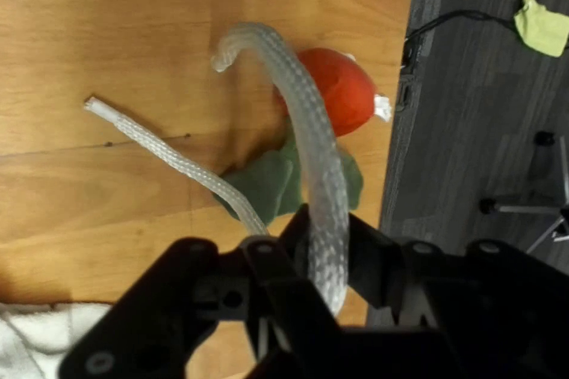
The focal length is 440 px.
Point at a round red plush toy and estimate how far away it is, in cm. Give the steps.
Position in the image: (343, 94)
Edge pixels: (325, 48), (362, 125)
Size in pixels = sqrt((362 - 325)**2 + (125 - 48)**2) = 85 px
Actual size ~ 7.4 cm
Distance from the camera = focal length * actual size / size in pixels = 440 * 7.4 / 85 = 38.3 cm
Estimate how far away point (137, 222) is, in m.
0.410
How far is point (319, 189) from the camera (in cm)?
15.0
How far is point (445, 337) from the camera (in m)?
0.085
